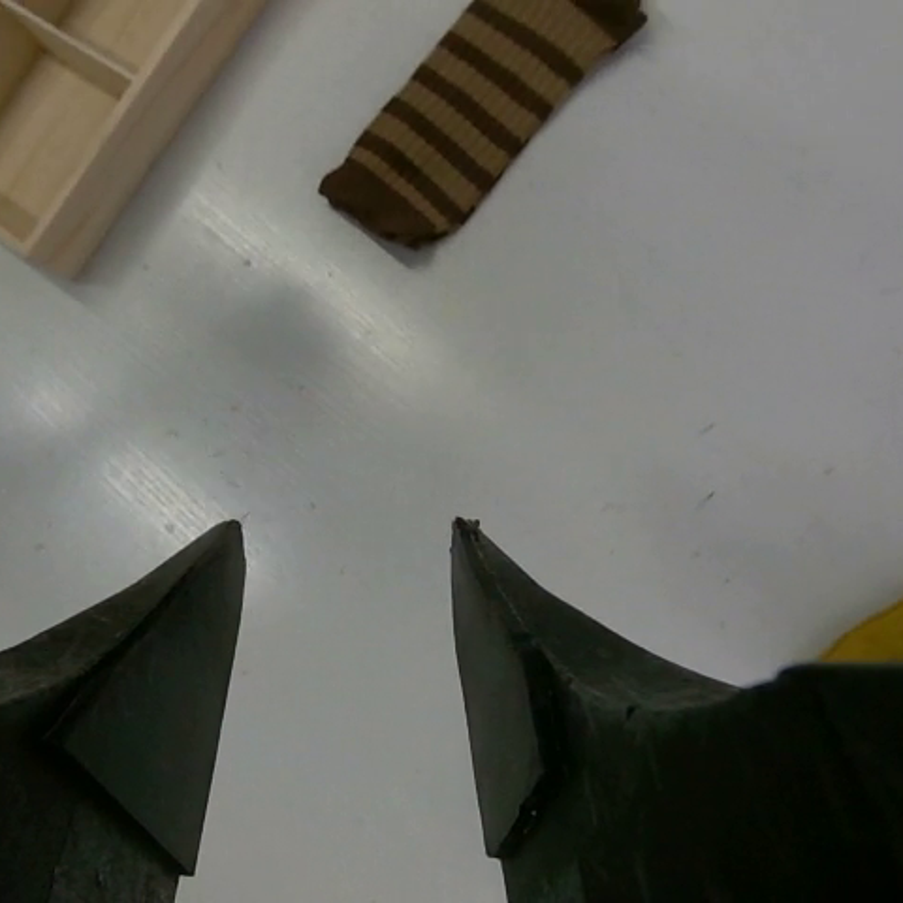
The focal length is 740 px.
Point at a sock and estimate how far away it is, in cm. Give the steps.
Position in the image: (512, 61)
Edges: (431, 54), (528, 141)
Apparent span = sqrt((528 - 431)^2 + (141 - 54)^2) = 130 px
Physical span: about 7.6 cm
Distance from the camera = focal length * physical span / apparent span = 740 * 7.6 / 130 = 43.3 cm
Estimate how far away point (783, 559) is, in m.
0.373
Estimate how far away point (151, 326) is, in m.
0.440
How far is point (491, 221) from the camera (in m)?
0.411
